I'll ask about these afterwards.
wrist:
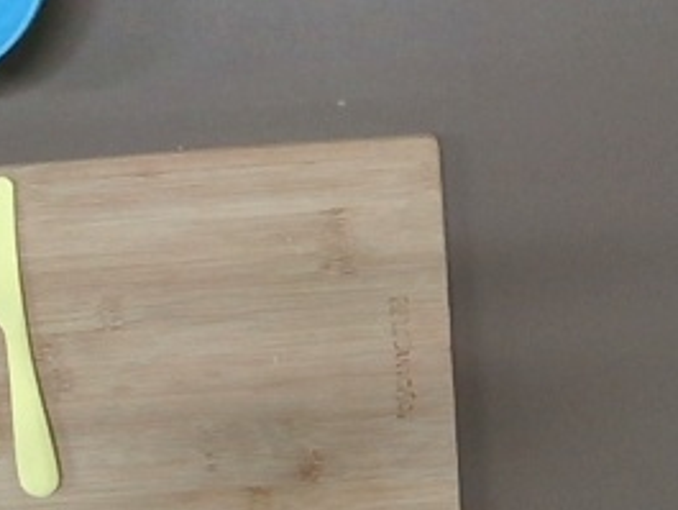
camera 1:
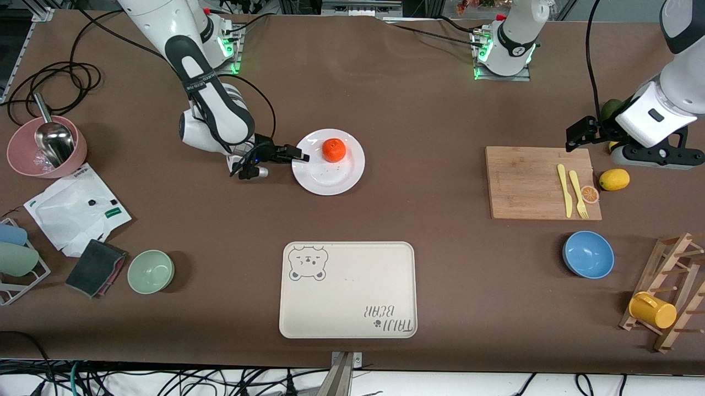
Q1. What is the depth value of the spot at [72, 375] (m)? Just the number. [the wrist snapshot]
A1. 0.536

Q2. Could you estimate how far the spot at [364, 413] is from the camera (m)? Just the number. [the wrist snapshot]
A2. 0.541

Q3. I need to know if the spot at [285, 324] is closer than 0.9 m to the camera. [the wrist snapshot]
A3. Yes.

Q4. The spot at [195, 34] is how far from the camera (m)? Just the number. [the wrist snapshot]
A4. 0.515

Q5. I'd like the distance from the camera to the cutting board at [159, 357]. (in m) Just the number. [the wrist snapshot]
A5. 0.534

